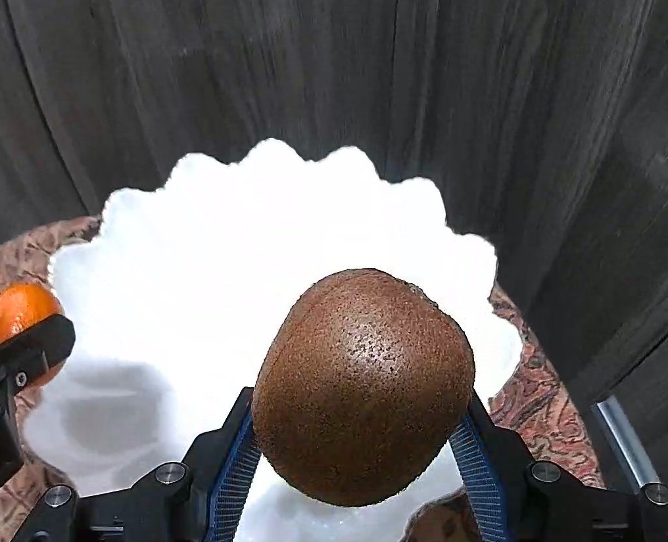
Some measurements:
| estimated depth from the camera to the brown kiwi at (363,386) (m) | 0.081 |
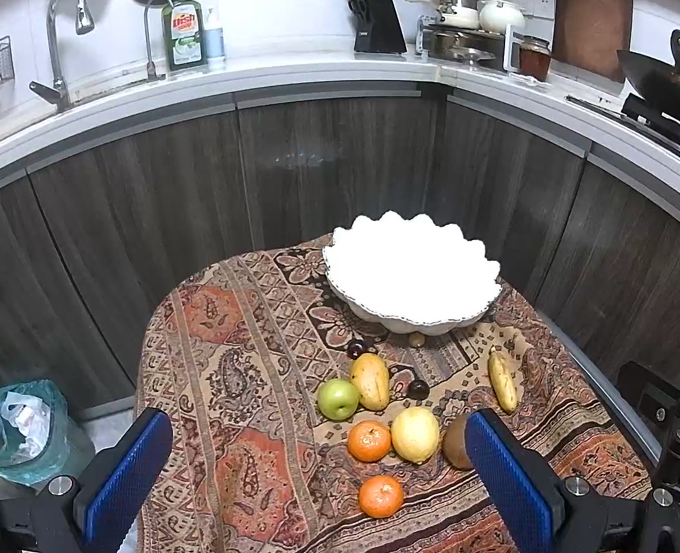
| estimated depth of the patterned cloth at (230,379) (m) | 0.435 |
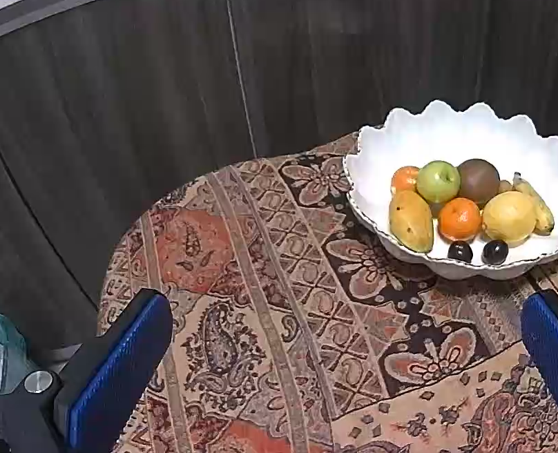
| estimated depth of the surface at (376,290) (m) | 0.418 |
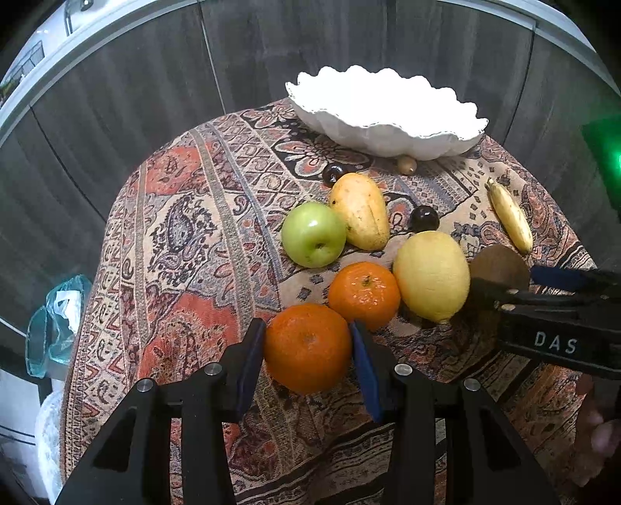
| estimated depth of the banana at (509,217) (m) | 0.183 |
